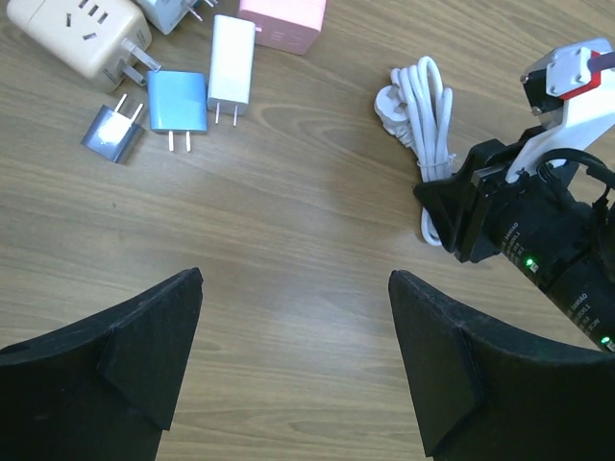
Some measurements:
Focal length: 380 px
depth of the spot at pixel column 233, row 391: 35.0 centimetres.
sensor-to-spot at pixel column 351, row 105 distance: 34.0 centimetres.
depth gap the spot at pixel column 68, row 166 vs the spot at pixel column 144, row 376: 18.9 centimetres.
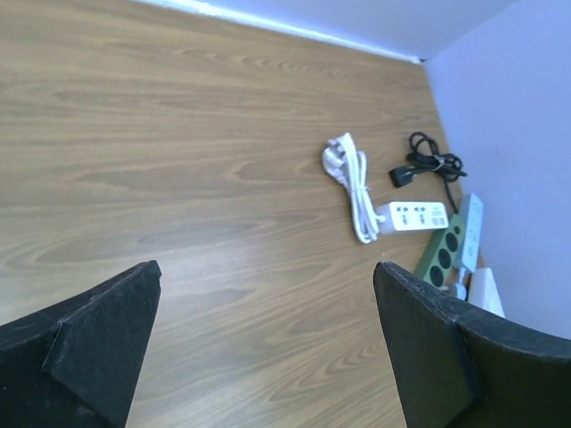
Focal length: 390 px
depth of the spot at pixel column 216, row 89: 53.5 centimetres.
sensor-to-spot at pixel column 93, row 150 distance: 41.7 centimetres.
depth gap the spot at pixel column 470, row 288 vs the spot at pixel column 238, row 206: 24.0 centimetres.
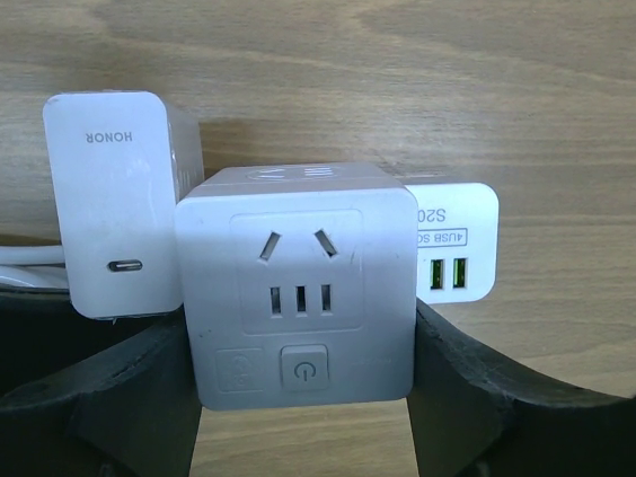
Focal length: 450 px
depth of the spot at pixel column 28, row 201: 19.2 centimetres.
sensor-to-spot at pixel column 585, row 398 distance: 6.4 centimetres.
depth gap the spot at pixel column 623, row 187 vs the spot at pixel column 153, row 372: 11.0 centimetres.
